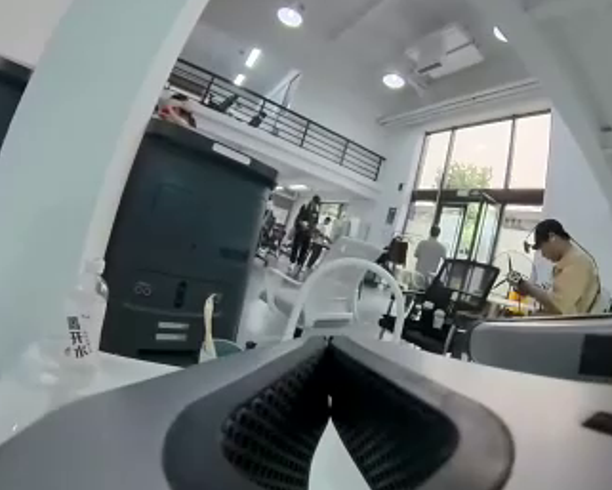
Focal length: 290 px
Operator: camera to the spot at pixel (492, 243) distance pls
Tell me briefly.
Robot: Along the camera's viewing axis, the spot at pixel (492, 243) is 481 centimeters out.
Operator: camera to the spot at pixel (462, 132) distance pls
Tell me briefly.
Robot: Along the camera's viewing axis, the spot at pixel (462, 132) is 574 centimeters out.
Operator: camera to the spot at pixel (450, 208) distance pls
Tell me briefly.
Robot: Along the camera's viewing axis, the spot at pixel (450, 208) is 570 centimeters out.
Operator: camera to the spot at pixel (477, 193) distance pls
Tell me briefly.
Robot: Along the camera's viewing axis, the spot at pixel (477, 193) is 515 centimeters out.
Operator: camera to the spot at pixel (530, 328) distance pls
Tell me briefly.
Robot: Along the camera's viewing axis, the spot at pixel (530, 328) is 11 centimeters out.
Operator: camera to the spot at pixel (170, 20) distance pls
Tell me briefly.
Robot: Along the camera's viewing axis, the spot at pixel (170, 20) is 43 centimeters out.
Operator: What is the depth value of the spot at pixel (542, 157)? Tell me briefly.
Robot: Along the camera's viewing axis, the spot at pixel (542, 157) is 413 centimeters out.
